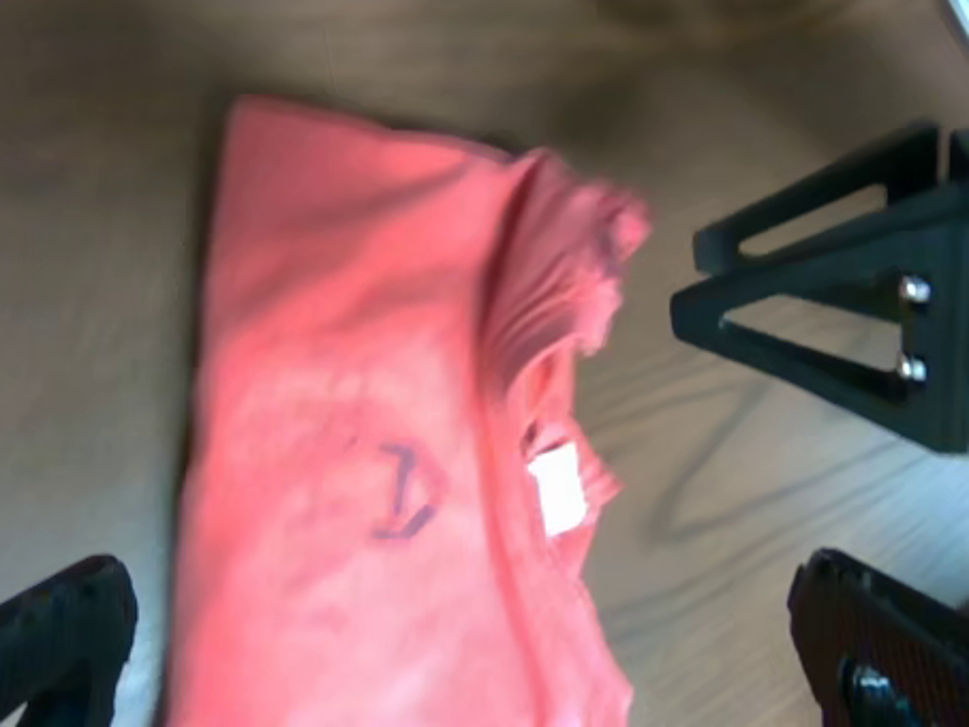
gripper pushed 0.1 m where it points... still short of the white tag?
yep

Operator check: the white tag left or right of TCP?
Should be right.

